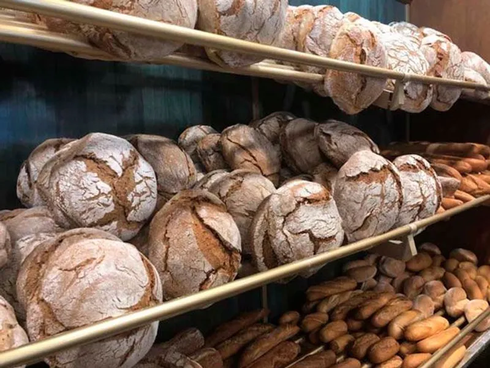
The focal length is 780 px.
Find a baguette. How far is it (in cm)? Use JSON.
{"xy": [234, 327], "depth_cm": 217.2}
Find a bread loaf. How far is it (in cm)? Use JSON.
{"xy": [197, 243], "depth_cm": 163.6}
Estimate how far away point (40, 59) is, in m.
1.830
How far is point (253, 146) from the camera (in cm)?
200.2
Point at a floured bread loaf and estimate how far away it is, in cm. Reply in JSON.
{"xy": [100, 186], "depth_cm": 158.7}
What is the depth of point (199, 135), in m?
2.062
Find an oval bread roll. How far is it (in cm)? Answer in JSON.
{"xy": [425, 328], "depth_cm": 239.6}
